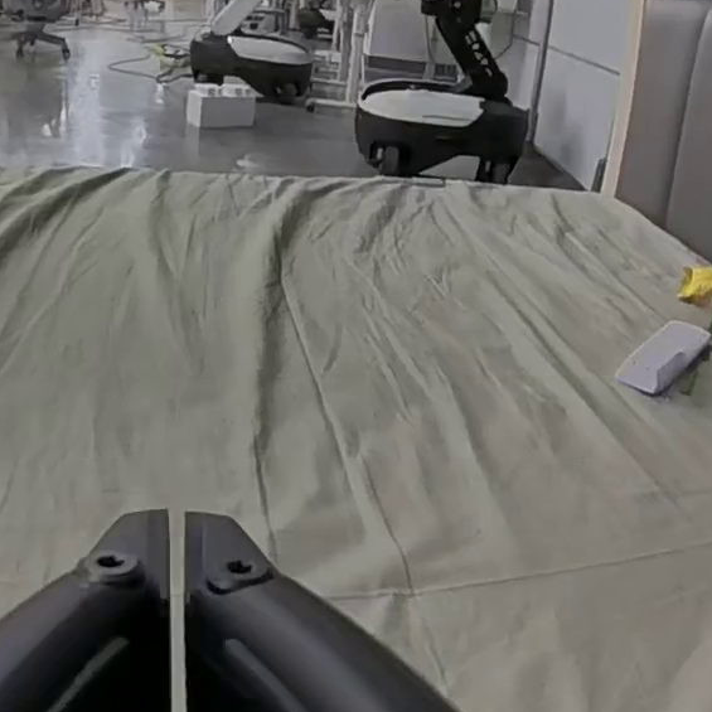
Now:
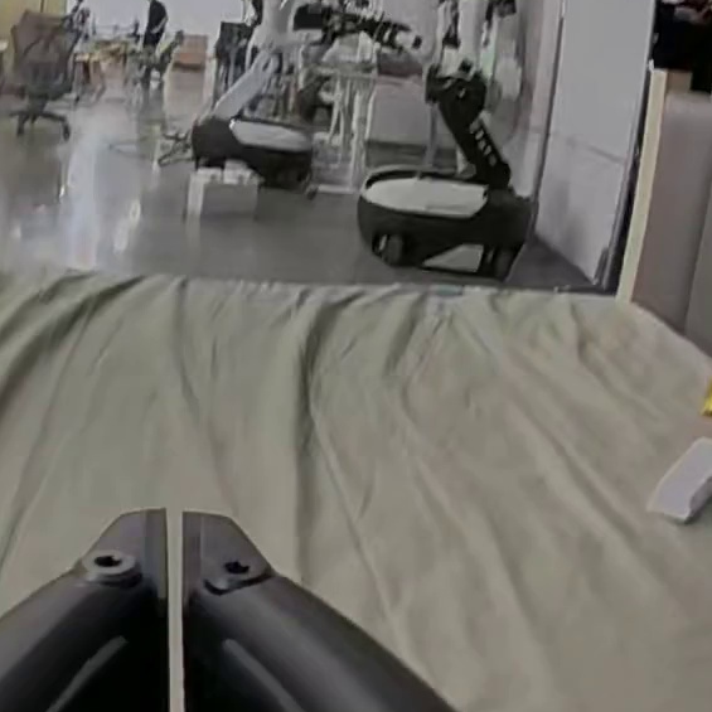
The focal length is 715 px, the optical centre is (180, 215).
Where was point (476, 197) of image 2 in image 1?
[473, 108]
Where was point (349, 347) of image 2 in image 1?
[326, 229]
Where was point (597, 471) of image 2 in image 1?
[565, 344]
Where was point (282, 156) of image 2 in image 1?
[281, 71]
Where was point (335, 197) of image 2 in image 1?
[334, 110]
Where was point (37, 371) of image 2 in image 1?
[18, 251]
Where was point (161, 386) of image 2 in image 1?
[138, 261]
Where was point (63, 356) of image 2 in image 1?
[45, 237]
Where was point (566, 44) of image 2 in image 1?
out of view
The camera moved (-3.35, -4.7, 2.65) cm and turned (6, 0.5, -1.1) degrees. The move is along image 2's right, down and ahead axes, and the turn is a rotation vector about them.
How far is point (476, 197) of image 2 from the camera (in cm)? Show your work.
In image 1: (473, 108)
Lens distortion: too large to triangulate
Depth by eye ~ 273.8 cm
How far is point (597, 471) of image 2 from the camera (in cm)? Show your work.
In image 1: (565, 344)
Lens distortion: too large to triangulate
Depth by eye ~ 56.7 cm
